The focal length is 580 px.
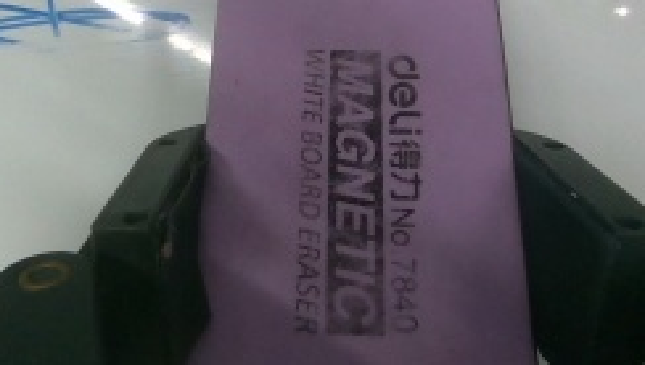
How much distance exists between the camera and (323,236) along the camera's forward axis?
0.08 m

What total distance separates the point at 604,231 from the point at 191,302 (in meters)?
0.05

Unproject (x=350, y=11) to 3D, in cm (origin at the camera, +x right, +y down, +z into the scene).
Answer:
(0.4, -2.6, 8.7)

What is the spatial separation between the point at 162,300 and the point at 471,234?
4.1 cm

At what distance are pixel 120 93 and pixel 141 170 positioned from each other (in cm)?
5.5

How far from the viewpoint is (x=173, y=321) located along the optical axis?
7.1 centimetres

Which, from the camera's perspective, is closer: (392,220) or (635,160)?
(392,220)

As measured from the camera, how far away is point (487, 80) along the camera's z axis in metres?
0.08

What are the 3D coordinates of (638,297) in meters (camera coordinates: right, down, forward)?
(0.036, 0.013, 0.068)

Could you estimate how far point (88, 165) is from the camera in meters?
0.12

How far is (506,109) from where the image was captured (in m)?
0.08

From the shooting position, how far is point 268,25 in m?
0.09

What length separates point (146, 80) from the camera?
0.414ft

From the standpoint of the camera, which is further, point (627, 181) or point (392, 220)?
point (627, 181)

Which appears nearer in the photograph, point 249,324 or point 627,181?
point 249,324

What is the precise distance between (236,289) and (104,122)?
63 mm

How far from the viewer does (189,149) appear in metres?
0.08

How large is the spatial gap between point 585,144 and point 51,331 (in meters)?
0.11

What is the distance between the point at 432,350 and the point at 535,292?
0.66 inches

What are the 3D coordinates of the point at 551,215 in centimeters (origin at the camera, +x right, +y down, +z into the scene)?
(2.9, 0.4, 7.5)

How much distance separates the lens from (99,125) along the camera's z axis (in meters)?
0.12
